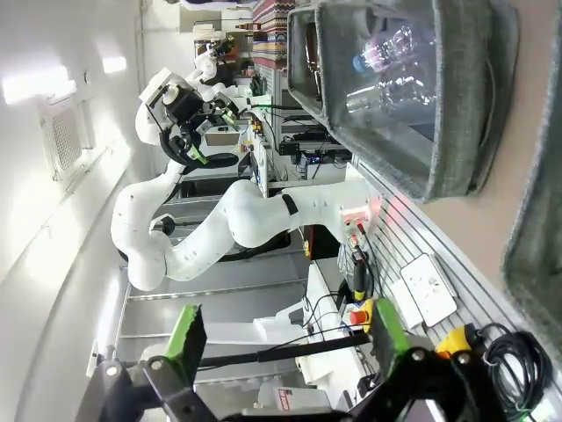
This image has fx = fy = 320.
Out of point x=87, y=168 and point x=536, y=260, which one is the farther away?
point x=87, y=168
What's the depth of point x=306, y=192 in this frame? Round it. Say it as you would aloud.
eighty-four centimetres
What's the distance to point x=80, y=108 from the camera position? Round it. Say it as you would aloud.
two hundred fifty-five centimetres
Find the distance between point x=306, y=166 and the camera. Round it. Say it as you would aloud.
two hundred forty-two centimetres
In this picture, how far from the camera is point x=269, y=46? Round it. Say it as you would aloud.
one hundred eighty-nine centimetres
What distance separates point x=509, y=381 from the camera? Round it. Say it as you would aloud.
thirty-six centimetres
